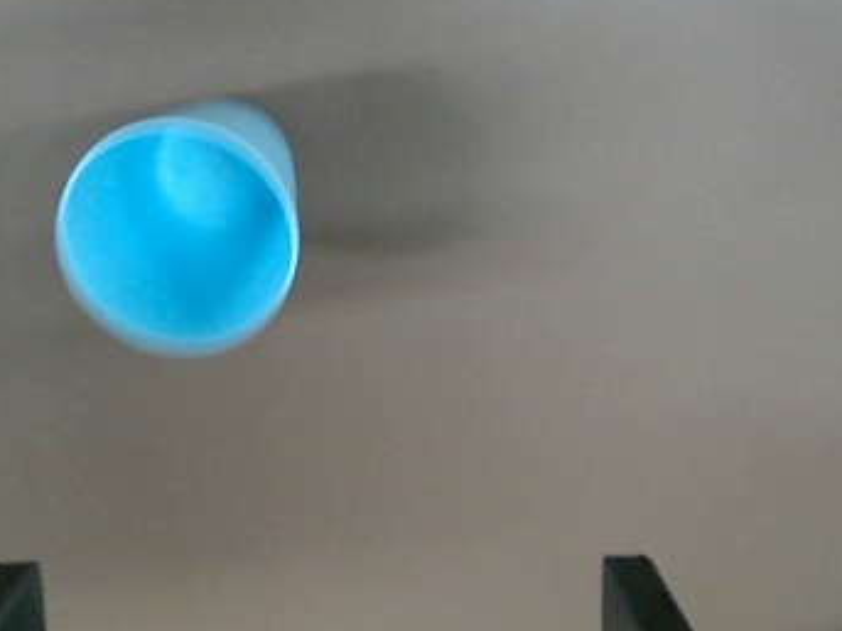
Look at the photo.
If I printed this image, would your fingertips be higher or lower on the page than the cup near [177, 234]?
lower

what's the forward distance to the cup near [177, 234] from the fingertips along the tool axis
21.1 cm

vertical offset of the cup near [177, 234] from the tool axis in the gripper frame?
3.2 cm up

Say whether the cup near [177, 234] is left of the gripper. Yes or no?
yes

